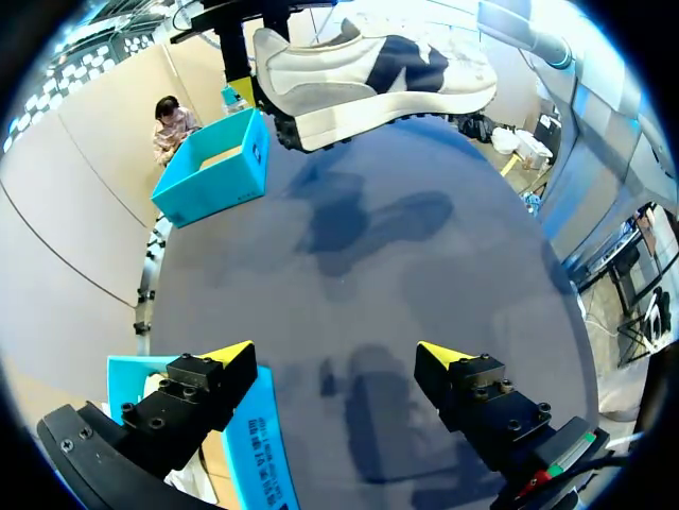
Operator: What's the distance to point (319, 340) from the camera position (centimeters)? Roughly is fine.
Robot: Looks like 34 centimeters.
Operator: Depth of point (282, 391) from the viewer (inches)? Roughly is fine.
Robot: Somewhere near 12 inches.
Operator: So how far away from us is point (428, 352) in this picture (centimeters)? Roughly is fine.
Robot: Approximately 9 centimeters.
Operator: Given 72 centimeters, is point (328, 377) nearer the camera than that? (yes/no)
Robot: yes
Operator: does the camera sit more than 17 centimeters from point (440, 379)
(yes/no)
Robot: no
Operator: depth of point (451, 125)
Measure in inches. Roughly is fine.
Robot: Its depth is about 24 inches.
